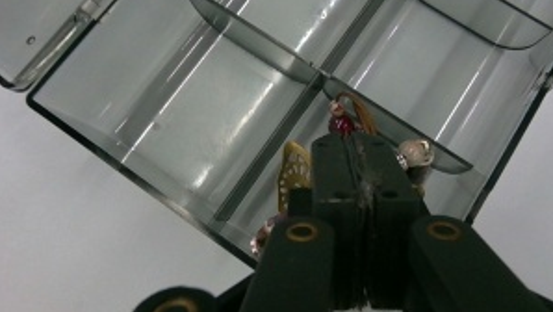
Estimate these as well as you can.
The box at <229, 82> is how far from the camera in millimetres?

162 millimeters.

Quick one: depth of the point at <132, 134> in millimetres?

161 millimeters.

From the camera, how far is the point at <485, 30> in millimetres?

157 millimeters.

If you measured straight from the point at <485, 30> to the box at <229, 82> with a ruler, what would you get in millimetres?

107 millimeters.

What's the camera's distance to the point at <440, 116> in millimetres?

154 millimeters.

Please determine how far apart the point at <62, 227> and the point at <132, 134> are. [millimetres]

42 millimeters.

